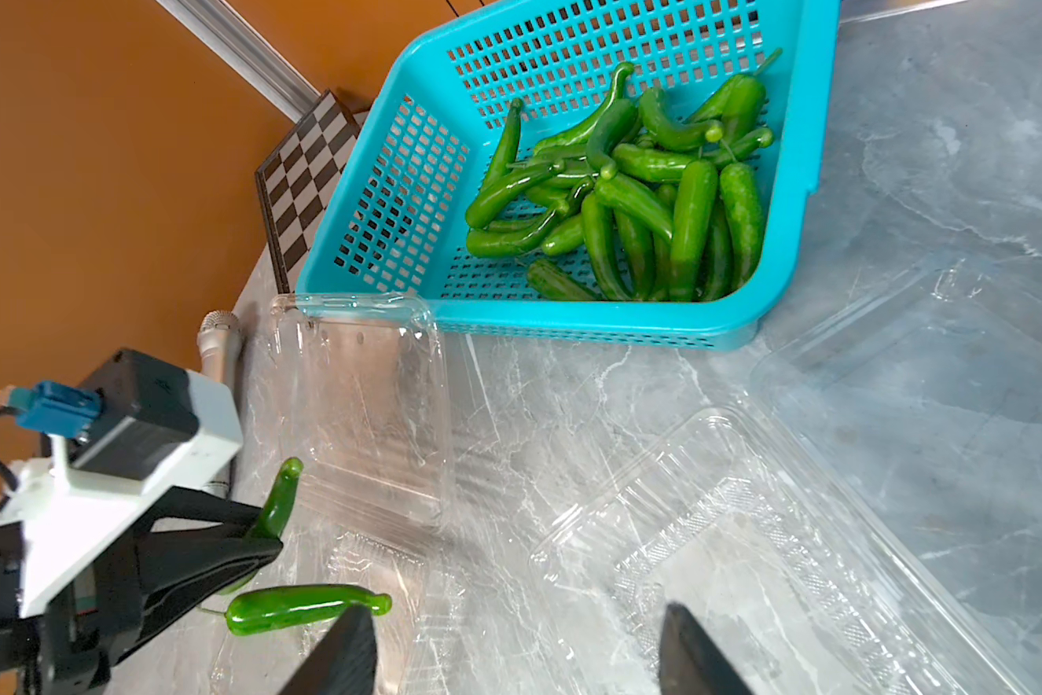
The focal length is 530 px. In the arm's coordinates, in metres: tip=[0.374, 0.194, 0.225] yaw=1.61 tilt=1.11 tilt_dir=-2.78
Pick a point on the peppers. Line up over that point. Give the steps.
Peppers: at (657, 198)
Spot straight below the gripper: (758, 667)
Error right in the picture: about 0.000 m
Error up in the picture: about 0.239 m
Picture right, in the arm's axes = (cos(yaw), sin(yaw)) = (cos(1.61), sin(1.61)) = (-0.039, 0.999)
Picture up, in the arm's axes = (-sin(yaw), cos(yaw)) = (-0.999, -0.039)
Move = error right * picture right + error up * picture up = 0.000 * (-0.039, 0.999) + 0.239 * (-0.999, -0.039) = (-0.239, -0.009) m
Target = tip + move = (0.374, 0.194) + (-0.239, -0.009) = (0.135, 0.185) m
Distance to move = sqrt((-0.239)^2 + (-0.009)^2) = 0.239 m
Already lined up (within 0.02 m)? 0.239 >= 0.02, so no
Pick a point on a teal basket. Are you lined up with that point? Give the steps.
Teal basket: at (590, 9)
Spot straight below the gripper: (758, 667)
Error right in the picture: about -0.015 m
Error up in the picture: about 0.389 m
Picture right, in the arm's axes = (cos(yaw), sin(yaw)) = (cos(1.61), sin(1.61)) = (-0.039, 0.999)
Picture up, in the arm's axes = (-sin(yaw), cos(yaw)) = (-0.999, -0.039)
Move = error right * picture right + error up * picture up = -0.015 * (-0.039, 0.999) + 0.389 * (-0.999, -0.039) = (-0.388, -0.030) m
Target = tip + move = (0.374, 0.194) + (-0.388, -0.030) = (-0.014, 0.164) m
Distance to move = sqrt((-0.388)^2 + (-0.030)^2) = 0.389 m
Lined up (within 0.02 m)? 0.389 >= 0.02, so no
